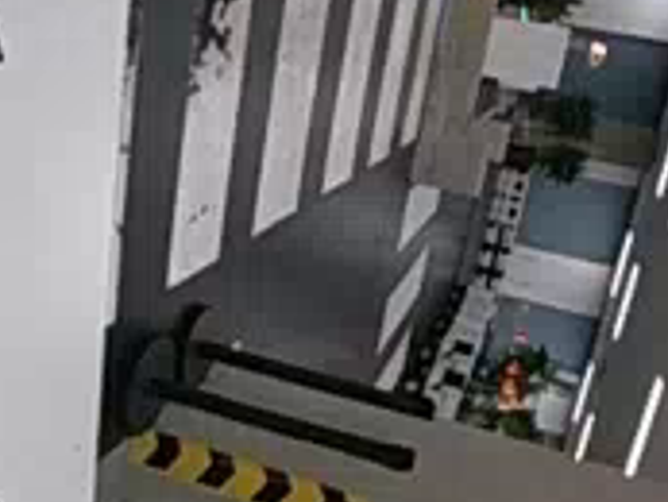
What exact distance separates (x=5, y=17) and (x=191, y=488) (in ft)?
7.847

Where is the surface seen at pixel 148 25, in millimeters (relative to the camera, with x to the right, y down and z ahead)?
(-483, -586, 2173)

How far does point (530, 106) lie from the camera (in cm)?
1464.3

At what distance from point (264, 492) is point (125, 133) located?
3.830 ft

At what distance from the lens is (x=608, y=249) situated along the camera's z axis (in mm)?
14746

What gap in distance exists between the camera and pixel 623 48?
14311 millimetres

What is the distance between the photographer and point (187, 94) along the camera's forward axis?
2.487 meters

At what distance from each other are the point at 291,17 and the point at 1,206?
9.083 ft

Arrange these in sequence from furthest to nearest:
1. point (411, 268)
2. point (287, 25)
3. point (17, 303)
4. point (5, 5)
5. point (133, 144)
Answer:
point (411, 268), point (287, 25), point (133, 144), point (17, 303), point (5, 5)

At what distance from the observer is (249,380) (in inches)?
129.59

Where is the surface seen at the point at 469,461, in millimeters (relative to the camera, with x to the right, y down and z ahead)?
(474, 746, 2958)

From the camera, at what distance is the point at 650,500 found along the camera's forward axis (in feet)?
9.539

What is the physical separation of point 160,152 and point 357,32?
6.500 feet

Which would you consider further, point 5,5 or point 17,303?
point 17,303

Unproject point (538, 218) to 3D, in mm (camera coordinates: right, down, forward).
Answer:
(3599, -573, 15038)

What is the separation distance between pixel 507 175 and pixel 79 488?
14684 mm

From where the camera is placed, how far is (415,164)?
6.746 m

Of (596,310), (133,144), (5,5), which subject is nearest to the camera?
(5,5)

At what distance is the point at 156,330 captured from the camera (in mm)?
2686

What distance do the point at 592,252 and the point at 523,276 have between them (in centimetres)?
125.6

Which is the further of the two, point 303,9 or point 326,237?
point 326,237

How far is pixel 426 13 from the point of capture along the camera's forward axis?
5.626 metres

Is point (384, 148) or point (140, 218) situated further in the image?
point (384, 148)
